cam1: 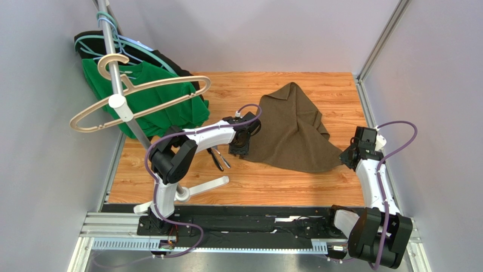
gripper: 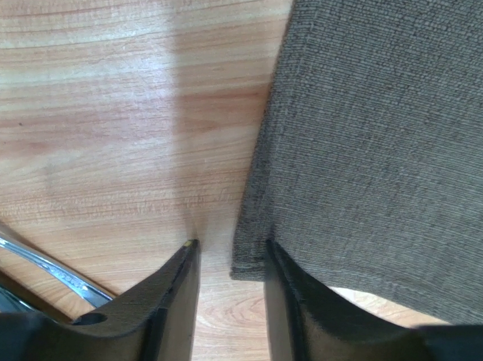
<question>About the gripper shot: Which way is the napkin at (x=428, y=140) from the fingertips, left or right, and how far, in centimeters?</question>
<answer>Right: 6.8 centimetres.</answer>
